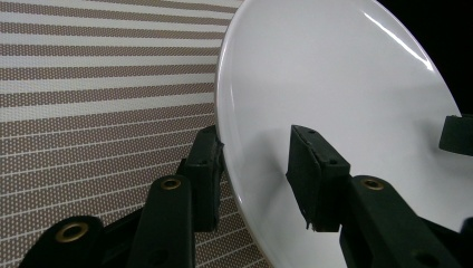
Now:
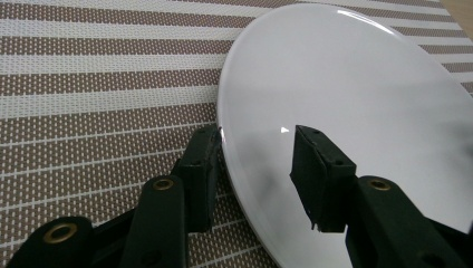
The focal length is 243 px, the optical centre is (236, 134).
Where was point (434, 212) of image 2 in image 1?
hidden
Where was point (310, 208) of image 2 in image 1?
on the gripper
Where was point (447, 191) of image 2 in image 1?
hidden
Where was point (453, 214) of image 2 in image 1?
hidden
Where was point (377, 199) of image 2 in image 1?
on the gripper
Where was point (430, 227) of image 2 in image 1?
on the gripper
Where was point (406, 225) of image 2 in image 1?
on the gripper
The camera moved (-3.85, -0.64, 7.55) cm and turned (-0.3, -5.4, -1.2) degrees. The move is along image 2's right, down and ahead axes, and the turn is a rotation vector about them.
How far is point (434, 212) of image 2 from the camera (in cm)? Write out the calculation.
Same point in image 1: hidden, so can't triangulate
Depth ≈ 13.6 cm
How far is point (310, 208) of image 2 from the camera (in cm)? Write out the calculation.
Same point in image 1: it moves with the camera, so can't triangulate
Depth ≈ 7.8 cm
